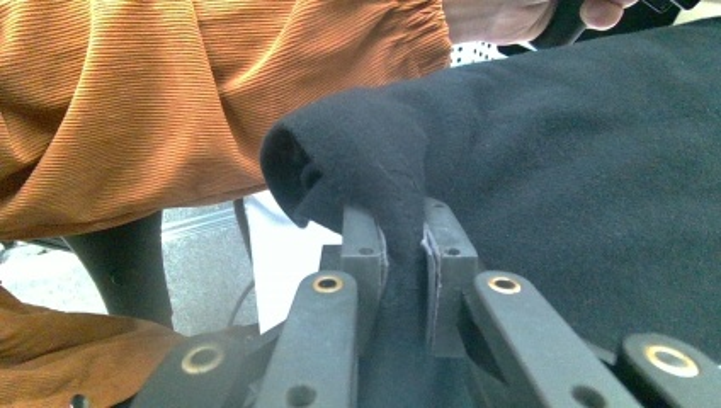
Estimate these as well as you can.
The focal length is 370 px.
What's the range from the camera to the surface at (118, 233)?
Close to 36.5 centimetres.

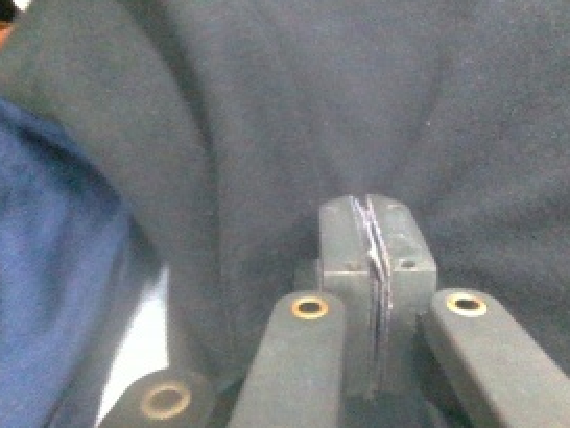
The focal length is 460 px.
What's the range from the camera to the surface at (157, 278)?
Close to 21.1 centimetres.

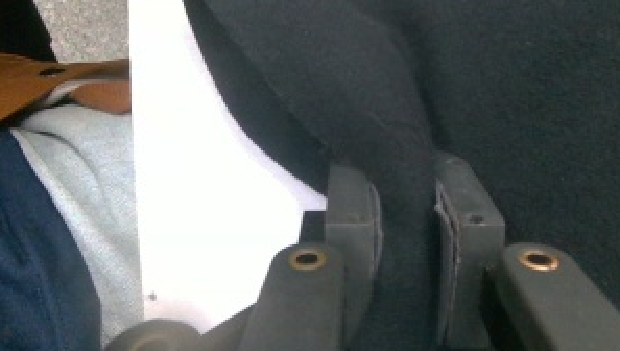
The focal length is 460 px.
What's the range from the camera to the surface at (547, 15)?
Close to 13.2 centimetres.

